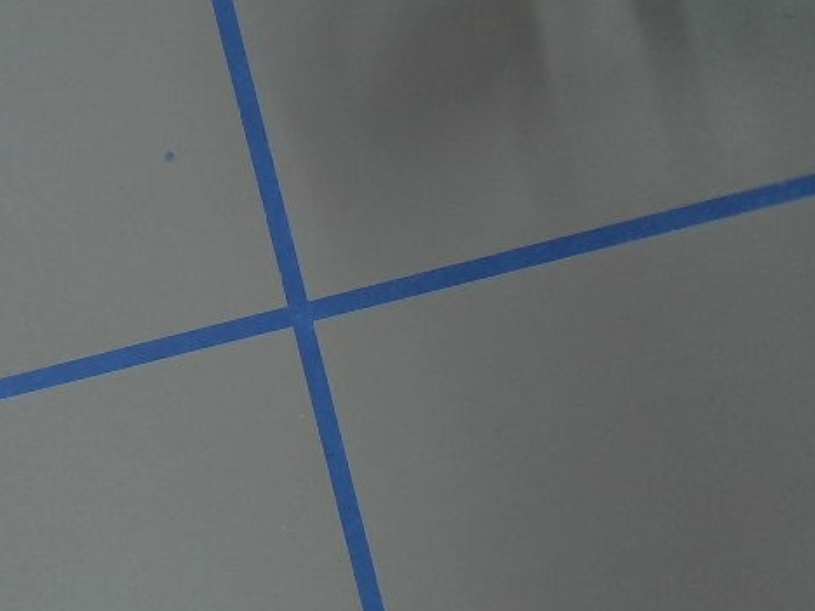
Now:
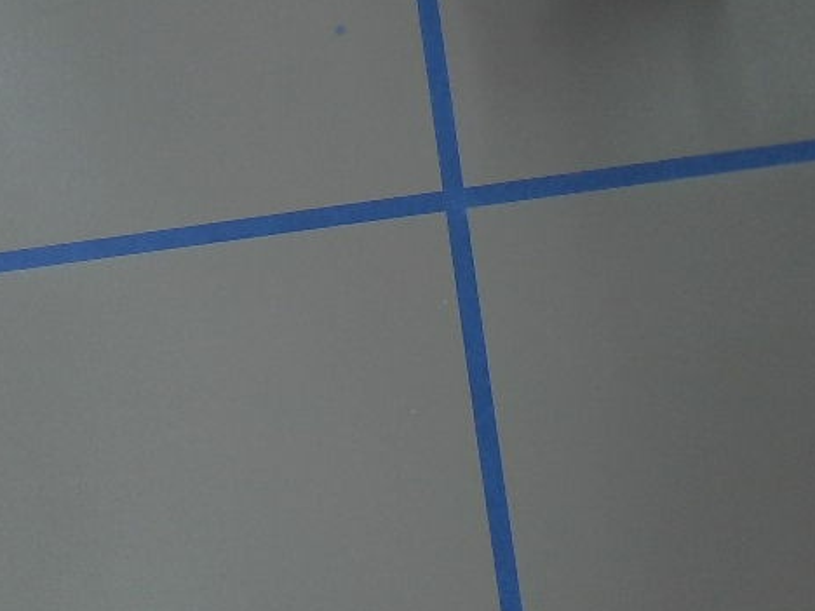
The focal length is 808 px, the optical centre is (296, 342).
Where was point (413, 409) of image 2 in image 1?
[283, 526]
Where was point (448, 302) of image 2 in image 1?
[305, 416]
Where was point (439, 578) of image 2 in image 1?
out of view
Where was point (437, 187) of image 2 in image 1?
[282, 303]
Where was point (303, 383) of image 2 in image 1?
[173, 512]
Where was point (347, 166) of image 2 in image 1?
[191, 292]
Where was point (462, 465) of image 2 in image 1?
[336, 576]
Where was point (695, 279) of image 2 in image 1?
[544, 368]
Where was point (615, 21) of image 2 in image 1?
[438, 120]
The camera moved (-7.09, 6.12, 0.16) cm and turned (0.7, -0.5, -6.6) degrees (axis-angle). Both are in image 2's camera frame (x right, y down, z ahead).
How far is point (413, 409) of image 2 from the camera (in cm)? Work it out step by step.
Same point in image 1: (283, 526)
Lens distortion: small
With the camera's turn undone = (283, 526) rotated by (-0.7, 0.5, 6.6) degrees = (268, 534)
Shift in x = 268 − 413 = -145 px
Pixels from centre = 268 − 296 = -28 px
Depth = (focal length × move right − pixels from centre × move ahead) ÷ shift = (808 × (-7.09) − (-28) × 0.16) ÷ (-145) = (-5728.72 − (-4.48)) ÷ (-145) = -5724.24 ÷ (-145) = 39.5 cm
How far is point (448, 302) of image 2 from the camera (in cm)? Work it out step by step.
Same point in image 1: (305, 416)
Lens distortion: small
With the camera's turn undone = (305, 416) rotated by (-0.7, 0.5, 6.6) degrees = (303, 427)
Shift in x = 303 − 448 = -145 px
Pixels from centre = 303 − 296 = 7 px
Depth = (focal length × move right − pixels from centre × move ahead) ÷ shift = (808 × (-7.09) − 7 × 0.16) ÷ (-145) = (-5728.72 − 1.12) ÷ (-145) = -5729.84 ÷ (-145) = 39.5 cm
